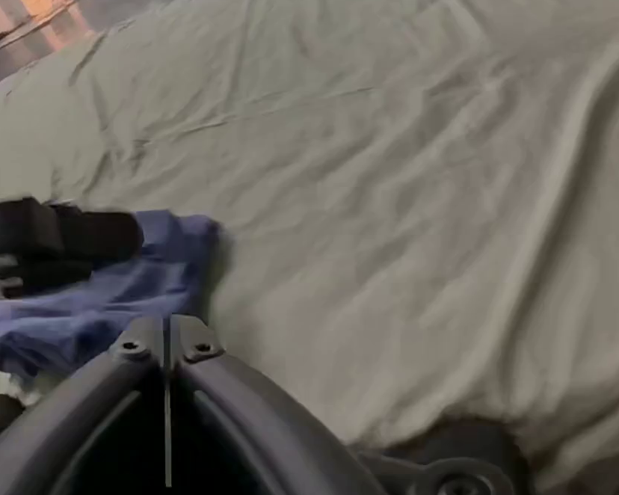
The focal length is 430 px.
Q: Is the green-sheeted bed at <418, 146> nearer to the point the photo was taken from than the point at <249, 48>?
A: yes
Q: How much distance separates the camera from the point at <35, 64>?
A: I'd estimate 112.3 centimeters.
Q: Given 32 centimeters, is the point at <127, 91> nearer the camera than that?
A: no
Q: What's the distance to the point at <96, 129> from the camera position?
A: It's 60.1 centimeters away.
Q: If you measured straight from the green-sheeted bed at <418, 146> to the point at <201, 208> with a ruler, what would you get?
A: Best guess: 22.1 centimeters.
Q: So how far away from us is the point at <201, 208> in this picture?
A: Roughly 41.8 centimeters.
